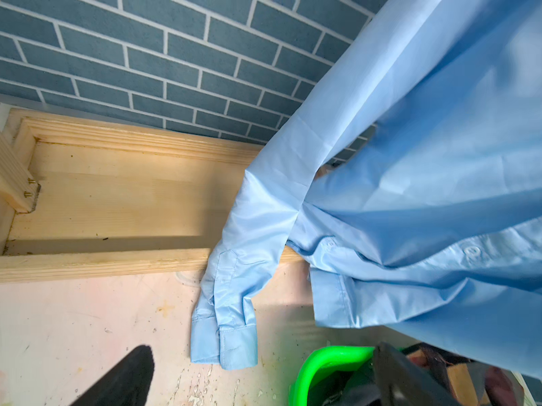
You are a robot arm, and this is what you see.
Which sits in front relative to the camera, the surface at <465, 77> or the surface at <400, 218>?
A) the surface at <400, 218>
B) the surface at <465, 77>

B) the surface at <465, 77>

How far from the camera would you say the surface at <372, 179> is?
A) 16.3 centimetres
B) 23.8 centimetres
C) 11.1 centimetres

B) 23.8 centimetres

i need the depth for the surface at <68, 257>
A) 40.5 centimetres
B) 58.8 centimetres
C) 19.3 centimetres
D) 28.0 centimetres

D) 28.0 centimetres

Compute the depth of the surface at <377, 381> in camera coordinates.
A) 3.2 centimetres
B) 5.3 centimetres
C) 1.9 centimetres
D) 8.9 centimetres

D) 8.9 centimetres

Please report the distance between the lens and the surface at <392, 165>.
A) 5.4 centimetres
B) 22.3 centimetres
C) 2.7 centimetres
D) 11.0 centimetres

B) 22.3 centimetres

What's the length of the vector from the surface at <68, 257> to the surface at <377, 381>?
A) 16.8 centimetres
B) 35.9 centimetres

B) 35.9 centimetres

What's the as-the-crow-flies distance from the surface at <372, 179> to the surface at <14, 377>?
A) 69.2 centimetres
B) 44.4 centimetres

B) 44.4 centimetres

